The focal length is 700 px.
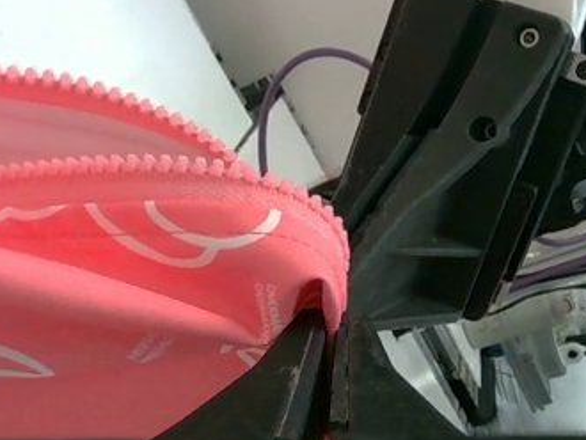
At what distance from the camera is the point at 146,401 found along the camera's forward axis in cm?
15.2

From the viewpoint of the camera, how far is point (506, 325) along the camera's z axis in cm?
108.1

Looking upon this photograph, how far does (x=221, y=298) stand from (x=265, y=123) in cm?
59.2

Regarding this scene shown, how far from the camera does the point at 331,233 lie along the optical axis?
0.14 metres

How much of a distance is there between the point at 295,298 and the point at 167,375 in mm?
34

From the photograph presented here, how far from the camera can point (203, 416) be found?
8.9 cm

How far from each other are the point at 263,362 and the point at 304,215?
40mm

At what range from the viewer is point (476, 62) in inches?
8.31

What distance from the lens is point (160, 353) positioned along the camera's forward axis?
147 millimetres

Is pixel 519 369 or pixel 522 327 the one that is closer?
pixel 522 327

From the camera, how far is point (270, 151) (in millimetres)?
711

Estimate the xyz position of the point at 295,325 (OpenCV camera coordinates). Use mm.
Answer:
(1, 20, 130)

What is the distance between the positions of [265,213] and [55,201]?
0.135 ft

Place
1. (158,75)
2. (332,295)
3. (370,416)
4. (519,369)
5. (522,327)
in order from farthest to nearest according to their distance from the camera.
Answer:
(519,369)
(522,327)
(158,75)
(332,295)
(370,416)

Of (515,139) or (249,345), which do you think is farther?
(515,139)

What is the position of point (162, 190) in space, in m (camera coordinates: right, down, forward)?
(-0.025, -0.006, 0.138)

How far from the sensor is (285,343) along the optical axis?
0.12 meters

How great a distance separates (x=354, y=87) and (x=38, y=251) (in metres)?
0.67

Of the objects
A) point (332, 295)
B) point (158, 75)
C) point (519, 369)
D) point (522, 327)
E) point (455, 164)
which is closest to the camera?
point (332, 295)

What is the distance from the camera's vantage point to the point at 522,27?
0.697 feet

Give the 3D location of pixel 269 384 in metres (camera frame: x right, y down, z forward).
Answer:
(-0.003, 0.023, 0.099)

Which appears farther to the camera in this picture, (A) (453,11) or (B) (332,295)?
(A) (453,11)
